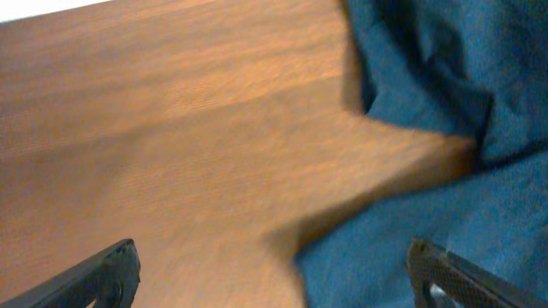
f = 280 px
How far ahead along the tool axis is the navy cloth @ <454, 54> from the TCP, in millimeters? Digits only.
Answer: 193
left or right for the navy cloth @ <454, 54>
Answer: right
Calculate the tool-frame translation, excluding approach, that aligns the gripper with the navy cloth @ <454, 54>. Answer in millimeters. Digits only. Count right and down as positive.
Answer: (163, -44)
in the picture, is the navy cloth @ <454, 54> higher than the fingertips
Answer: yes
